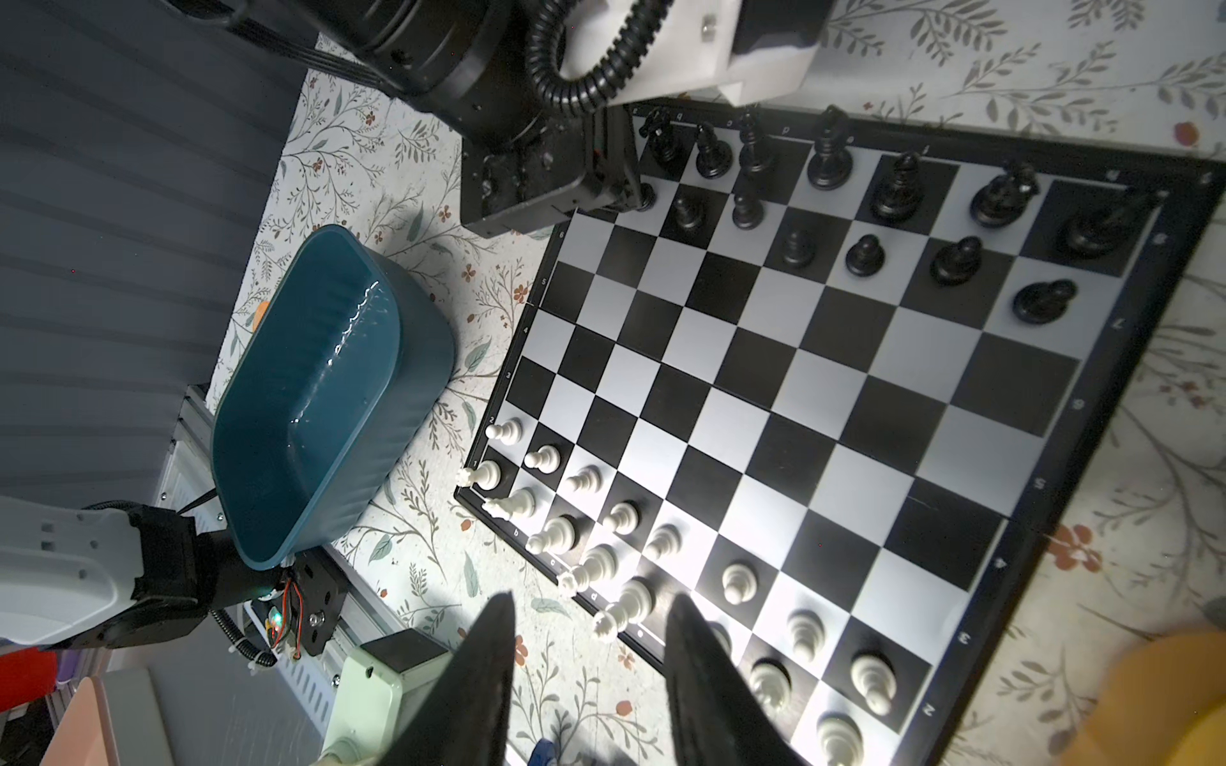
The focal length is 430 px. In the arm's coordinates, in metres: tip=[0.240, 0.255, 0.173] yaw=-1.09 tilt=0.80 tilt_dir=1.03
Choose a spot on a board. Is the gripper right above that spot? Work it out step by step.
Board: pixel (857, 432)
Spot straight below the gripper: (722, 526)
Offset right in the image ≈ 0.064 m
Offset up in the image ≈ 0.043 m
Image right, in the arm's axes = (cos(yaw), sin(yaw)) = (cos(-1.09), sin(-1.09)) = (0.462, -0.887)
Image up, in the arm's axes = (-sin(yaw), cos(yaw)) = (0.887, 0.462)
Move = offset right * image right + offset up * image up = 0.064 * (0.462, -0.887) + 0.043 * (0.887, 0.462) = (0.068, -0.037) m
Goal = tip + move = (0.240, 0.255) + (0.068, -0.037) = (0.308, 0.218) m
Length of the move = sqrt(0.068^2 + (-0.037)^2) = 0.077 m
Lined up (within 0.02 m)? 0.077 >= 0.02, so no
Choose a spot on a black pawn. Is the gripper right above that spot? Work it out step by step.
Black pawn: pixel (1041, 301)
Spot straight below the gripper: (722, 526)
Offset right in the image ≈ 0.128 m
Offset up in the image ≈ 0.088 m
Image right, in the arm's axes = (cos(yaw), sin(yaw)) = (cos(-1.09), sin(-1.09)) = (0.462, -0.887)
Image up, in the arm's axes = (-sin(yaw), cos(yaw)) = (0.887, 0.462)
Move = offset right * image right + offset up * image up = 0.128 * (0.462, -0.887) + 0.088 * (0.887, 0.462) = (0.137, -0.073) m
Goal = tip + move = (0.240, 0.255) + (0.137, -0.073) = (0.377, 0.182) m
Length of the move = sqrt(0.137^2 + (-0.073)^2) = 0.155 m
Lined up (within 0.02 m)? 0.155 >= 0.02, so no
